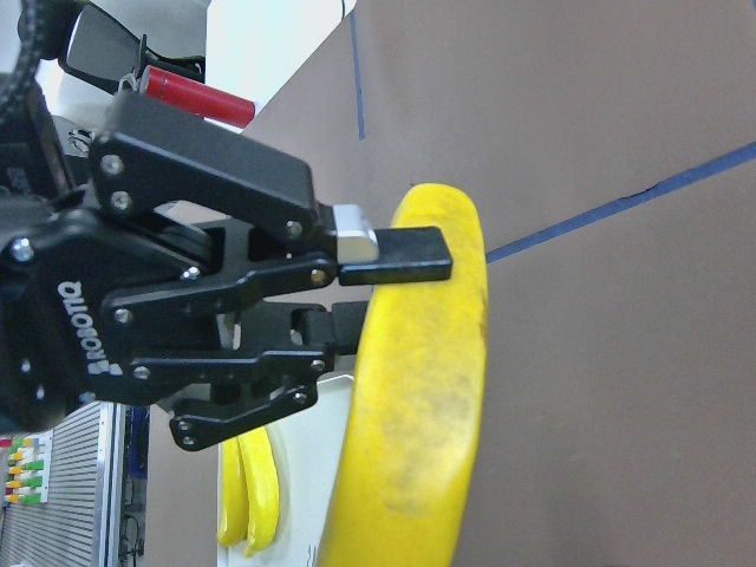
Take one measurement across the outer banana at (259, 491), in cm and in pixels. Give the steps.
Physical size ≈ 4.1 cm
Edge pixels: (247, 493), (278, 490)
Apparent size = √((278 − 247)² + (493 − 490)²) = 31 px
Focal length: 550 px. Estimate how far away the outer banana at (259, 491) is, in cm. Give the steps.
Distance = focal length × physical size ÷ apparent size = 550 × 4.1 ÷ 31 = 72.7 cm
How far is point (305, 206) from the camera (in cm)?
14.1
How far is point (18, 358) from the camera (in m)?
0.17
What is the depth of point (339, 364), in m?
0.20
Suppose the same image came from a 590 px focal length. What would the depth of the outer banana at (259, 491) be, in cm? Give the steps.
Distance = focal length × physical size ÷ apparent size = 590 × 4.1 ÷ 31 = 78.0 cm
